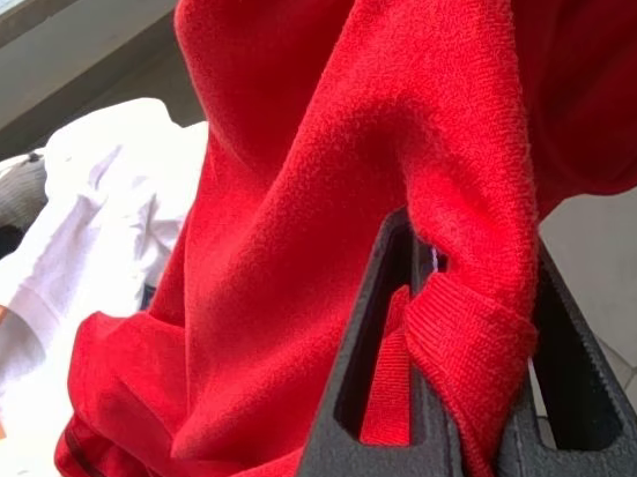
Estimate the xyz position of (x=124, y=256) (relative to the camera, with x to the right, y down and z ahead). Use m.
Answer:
(-0.159, 0.016, 0.645)

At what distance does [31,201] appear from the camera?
26.78 inches

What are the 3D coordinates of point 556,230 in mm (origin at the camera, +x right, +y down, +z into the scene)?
(381, -13, 1170)

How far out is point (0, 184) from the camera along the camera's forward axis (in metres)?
0.660

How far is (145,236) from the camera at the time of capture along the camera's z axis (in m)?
0.654

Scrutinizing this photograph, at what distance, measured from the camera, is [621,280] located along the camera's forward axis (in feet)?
3.834

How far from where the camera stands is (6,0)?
0.796 metres

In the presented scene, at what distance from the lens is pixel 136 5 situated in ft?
3.258

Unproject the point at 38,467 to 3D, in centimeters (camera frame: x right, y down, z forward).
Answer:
(-20.5, 17.0, 57.5)

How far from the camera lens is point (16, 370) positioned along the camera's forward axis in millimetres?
626

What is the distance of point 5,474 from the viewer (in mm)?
569

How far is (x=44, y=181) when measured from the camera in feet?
2.195
